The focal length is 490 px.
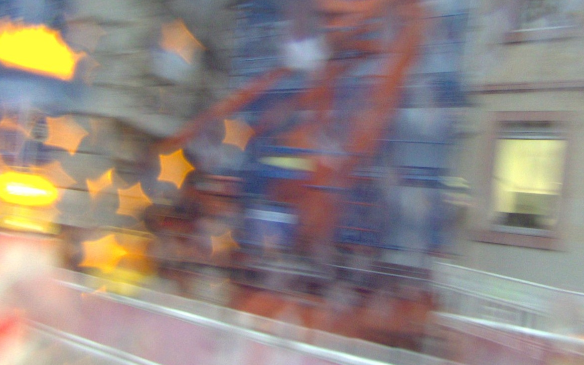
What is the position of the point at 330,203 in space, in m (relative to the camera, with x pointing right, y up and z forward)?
(0.40, -0.22, 5.11)

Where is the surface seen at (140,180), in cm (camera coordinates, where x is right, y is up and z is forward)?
(-165, 0, 563)

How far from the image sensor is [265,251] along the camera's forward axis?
4710mm

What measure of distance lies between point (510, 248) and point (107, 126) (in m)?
6.89

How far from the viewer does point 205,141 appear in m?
6.69

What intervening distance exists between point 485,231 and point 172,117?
598 cm

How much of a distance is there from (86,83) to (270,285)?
2.44 meters

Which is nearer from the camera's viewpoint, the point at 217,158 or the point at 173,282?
the point at 173,282

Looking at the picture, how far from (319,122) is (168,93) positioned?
1.60m

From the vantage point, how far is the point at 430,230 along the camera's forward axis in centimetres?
940

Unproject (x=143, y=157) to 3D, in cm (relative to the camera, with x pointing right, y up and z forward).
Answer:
(-161, 24, 562)

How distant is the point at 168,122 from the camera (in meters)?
5.53

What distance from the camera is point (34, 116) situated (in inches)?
488

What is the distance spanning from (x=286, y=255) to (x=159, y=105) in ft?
6.43

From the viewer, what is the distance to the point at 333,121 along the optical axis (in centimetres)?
620

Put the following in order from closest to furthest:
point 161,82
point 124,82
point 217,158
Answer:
point 124,82
point 161,82
point 217,158

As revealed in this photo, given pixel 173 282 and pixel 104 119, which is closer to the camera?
pixel 104 119

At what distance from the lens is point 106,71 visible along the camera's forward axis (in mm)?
4695

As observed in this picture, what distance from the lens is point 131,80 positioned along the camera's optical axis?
185 inches

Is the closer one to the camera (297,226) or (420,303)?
(297,226)

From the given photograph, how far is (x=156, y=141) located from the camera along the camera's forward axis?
5.81 metres

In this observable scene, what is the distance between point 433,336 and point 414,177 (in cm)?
280

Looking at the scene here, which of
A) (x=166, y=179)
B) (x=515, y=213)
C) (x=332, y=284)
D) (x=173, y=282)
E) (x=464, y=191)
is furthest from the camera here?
(x=515, y=213)
